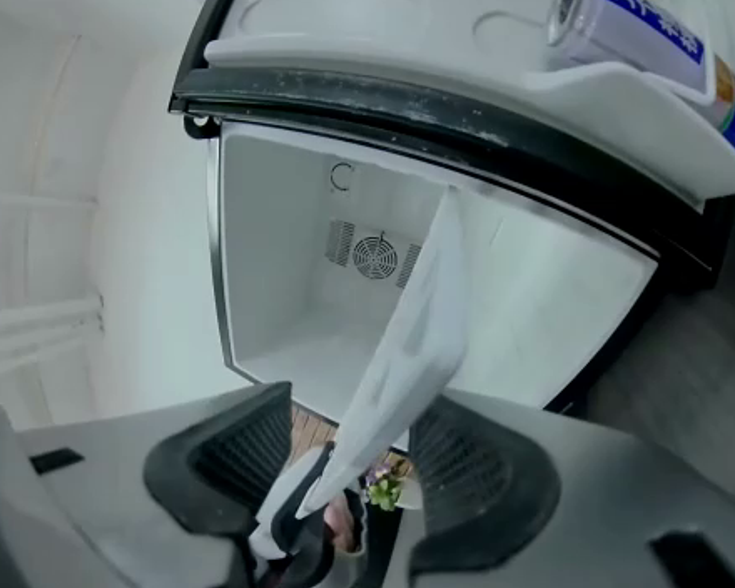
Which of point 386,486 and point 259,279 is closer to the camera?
point 259,279

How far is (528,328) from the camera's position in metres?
0.327

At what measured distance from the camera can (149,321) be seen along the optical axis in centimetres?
110.2

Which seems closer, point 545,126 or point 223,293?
point 545,126

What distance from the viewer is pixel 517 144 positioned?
97mm

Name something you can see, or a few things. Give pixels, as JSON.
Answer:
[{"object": "shelf", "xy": [426, 306]}, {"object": "can", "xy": [643, 14]}]

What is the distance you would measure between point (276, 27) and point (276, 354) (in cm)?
44.2

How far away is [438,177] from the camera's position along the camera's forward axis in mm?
160

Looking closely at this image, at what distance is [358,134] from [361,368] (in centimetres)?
39.9

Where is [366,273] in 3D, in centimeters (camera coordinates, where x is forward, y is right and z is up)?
(45.5, -0.1, 3.7)

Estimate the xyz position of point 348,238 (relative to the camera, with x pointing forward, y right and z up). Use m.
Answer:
(0.432, -0.034, 0.098)

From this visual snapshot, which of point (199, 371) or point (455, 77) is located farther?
point (199, 371)

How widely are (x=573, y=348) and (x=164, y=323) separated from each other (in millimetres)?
1495

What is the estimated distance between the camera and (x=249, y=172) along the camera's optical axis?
0.235 meters

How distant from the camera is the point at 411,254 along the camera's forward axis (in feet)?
1.353

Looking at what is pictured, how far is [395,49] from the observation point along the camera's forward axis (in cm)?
9.1

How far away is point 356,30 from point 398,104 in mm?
56

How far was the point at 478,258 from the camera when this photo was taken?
0.379 metres
